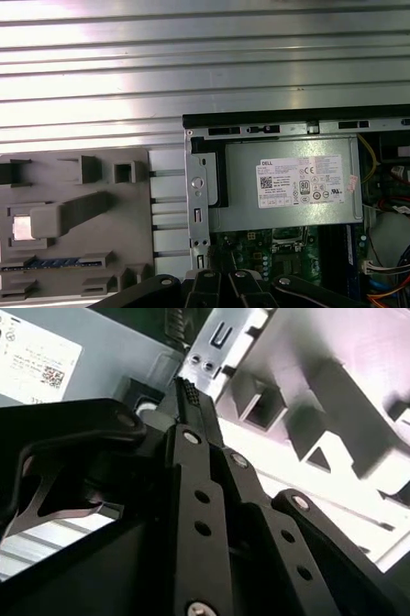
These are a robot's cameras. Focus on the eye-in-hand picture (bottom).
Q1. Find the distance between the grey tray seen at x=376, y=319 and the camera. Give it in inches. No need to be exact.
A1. 14

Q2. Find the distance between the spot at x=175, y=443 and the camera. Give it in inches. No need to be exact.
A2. 5

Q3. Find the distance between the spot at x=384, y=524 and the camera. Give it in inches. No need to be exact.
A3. 20

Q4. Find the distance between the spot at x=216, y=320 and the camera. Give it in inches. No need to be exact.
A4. 7

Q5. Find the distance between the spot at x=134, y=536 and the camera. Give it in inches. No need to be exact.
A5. 3

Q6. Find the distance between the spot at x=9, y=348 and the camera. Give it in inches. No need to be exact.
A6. 8

